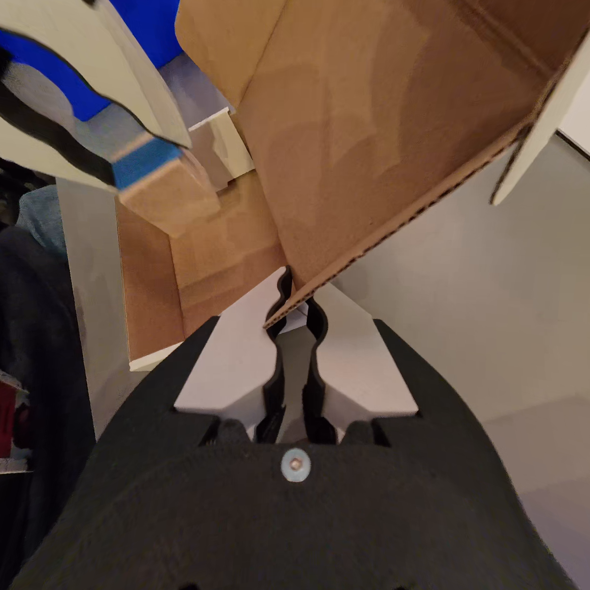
The nearer to the camera, of pixel [111, 302] and pixel [568, 542], is pixel [568, 542].
The distance between the lens and pixel [50, 514] is 20.6cm.
The distance from the camera to pixel [302, 159] is 12.2cm.
The distance from the camera to pixel [349, 75] is 10.0cm.
Looking through the camera, pixel [102, 270] is about 25.0cm away.
Along the camera's viewing axis, pixel [101, 245] is 25.8cm out.
